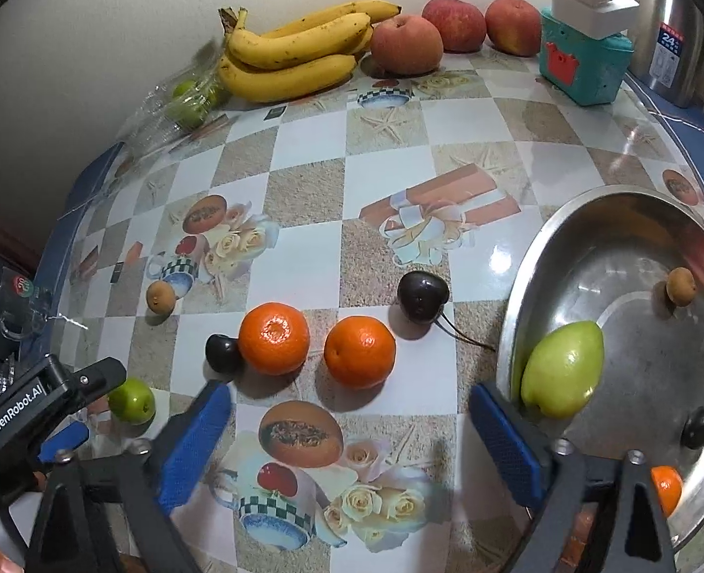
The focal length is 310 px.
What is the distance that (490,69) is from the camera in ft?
0.752

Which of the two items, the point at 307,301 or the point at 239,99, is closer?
the point at 307,301

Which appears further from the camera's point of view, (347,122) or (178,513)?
(347,122)

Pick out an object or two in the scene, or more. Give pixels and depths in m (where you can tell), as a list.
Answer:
- metal bowl (538, 275): 0.126 m
- steel kettle (671, 32)
- dark cherry (223, 352): 0.167 m
- teal box (582, 65)

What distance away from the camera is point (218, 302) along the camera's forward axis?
204 mm

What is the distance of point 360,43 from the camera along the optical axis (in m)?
0.250

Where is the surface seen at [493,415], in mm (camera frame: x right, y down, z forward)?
(50, 44, 90)

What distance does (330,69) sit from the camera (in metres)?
0.246

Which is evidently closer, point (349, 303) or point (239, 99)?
point (349, 303)

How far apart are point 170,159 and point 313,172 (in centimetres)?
22.2

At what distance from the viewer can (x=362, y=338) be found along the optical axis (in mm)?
137

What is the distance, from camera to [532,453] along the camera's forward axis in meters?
0.065

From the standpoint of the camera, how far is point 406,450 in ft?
0.456

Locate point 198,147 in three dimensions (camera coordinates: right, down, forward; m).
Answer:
(-0.175, -0.162, 0.291)

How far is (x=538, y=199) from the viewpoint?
16.7 cm

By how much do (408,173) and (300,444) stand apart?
0.618 feet

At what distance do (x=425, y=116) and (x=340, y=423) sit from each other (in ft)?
0.767

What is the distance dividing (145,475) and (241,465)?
11.9cm
